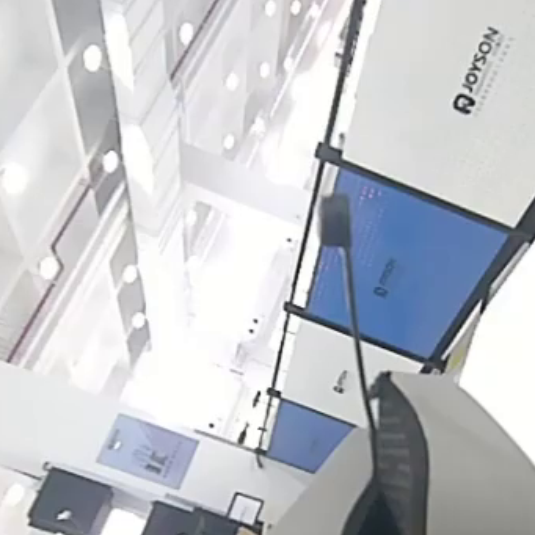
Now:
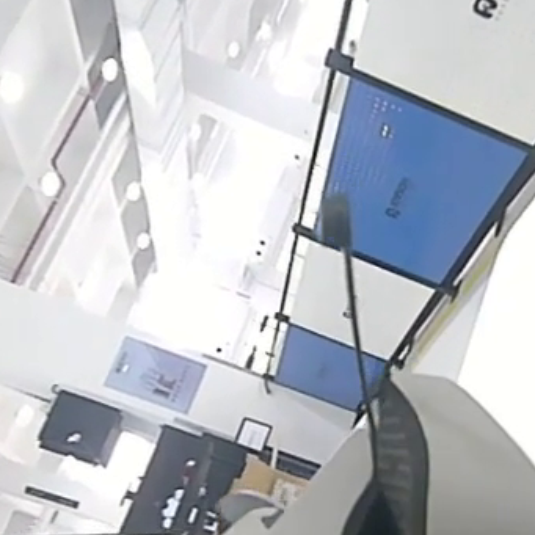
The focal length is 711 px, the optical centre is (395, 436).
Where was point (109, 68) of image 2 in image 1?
[109, 160]
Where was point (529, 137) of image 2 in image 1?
[509, 220]
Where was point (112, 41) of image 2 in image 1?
[113, 136]
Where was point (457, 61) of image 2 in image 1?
[439, 153]
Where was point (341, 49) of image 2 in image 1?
[330, 142]
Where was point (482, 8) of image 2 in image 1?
[461, 105]
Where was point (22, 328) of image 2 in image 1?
[16, 406]
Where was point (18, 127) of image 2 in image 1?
[19, 216]
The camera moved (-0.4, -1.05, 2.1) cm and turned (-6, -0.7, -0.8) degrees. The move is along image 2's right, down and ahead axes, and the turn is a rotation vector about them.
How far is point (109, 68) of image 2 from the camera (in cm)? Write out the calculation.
In image 1: (109, 160)
Lens distortion: too large to triangulate
Depth by eye ≈ 801.6 cm
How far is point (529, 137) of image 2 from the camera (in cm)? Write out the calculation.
In image 1: (509, 220)
Lens distortion: small
Without the rotation = (509, 220) rotated by (6, 0.7, 0.8) degrees = (526, 137)
Shift in x = 526 - 529 = -3 px, too small to triangulate
Depth by eye ≈ 321.0 cm
